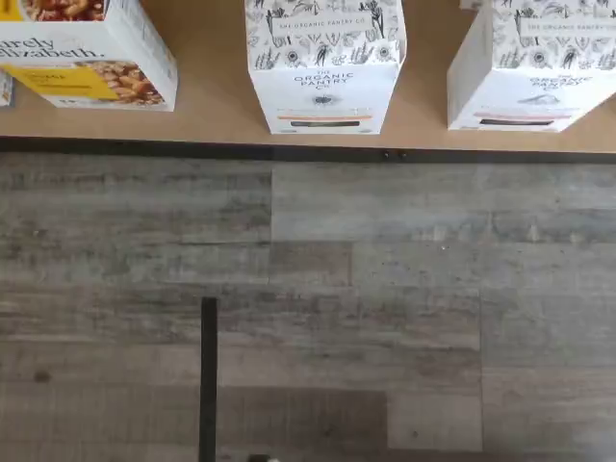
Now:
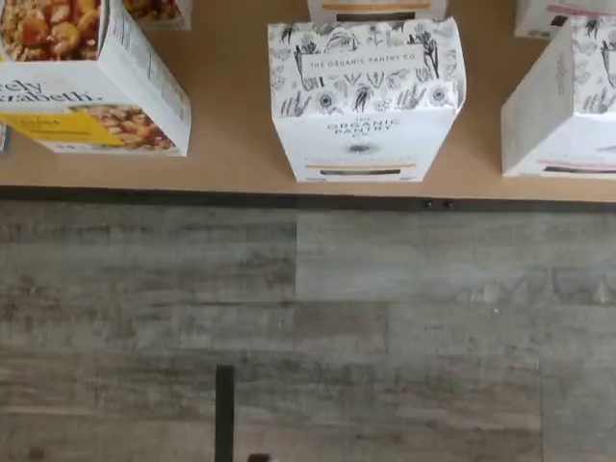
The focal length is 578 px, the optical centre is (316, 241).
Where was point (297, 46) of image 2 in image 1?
[269, 11]
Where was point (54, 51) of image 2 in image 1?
[67, 13]
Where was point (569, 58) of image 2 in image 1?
[490, 23]
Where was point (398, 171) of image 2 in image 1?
[358, 123]
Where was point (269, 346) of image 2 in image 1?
[247, 280]
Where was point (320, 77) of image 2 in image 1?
[287, 36]
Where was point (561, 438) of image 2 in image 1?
[496, 354]
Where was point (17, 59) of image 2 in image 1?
[36, 19]
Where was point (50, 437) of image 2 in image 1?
[54, 361]
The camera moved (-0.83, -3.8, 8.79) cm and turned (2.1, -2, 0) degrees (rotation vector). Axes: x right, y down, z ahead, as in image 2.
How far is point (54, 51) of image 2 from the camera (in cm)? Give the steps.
In image 1: (67, 13)
Lens distortion: small
Without the rotation = (67, 13) rotated by (-2.1, 2, 0) degrees = (94, 40)
Disparity in x = 94 − 54 = 40 px
Pixels from centre = 94 − 316 = -222 px
Depth = (focal length × move right − pixels from centre × move ahead) ÷ disparity = (578 × (-0.83) − (-222) × 8.79) ÷ 40 = (-479.74 − (-1951.38)) ÷ 40 = 1471.64 ÷ 40 = 36.8 cm
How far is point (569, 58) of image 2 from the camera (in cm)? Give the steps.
In image 1: (490, 23)
Lens distortion: small
Without the rotation = (490, 23) rotated by (-2.1, 2, 0) degrees = (510, 45)
Disparity in x = 510 − 569 = -59 px
Pixels from centre = 510 − 316 = 194 px
Depth = (focal length × move right − pixels from centre × move ahead) ÷ disparity = (578 × (-0.83) − 194 × 8.79) ÷ (-59) = (-479.74 − 1705.26) ÷ (-59) = -2185 ÷ (-59) = 37.0 cm
